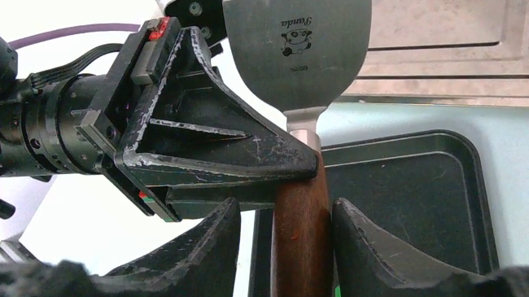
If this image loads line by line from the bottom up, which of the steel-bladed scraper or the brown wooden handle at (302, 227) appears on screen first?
The brown wooden handle.
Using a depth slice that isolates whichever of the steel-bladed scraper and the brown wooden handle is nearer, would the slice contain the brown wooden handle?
Yes.
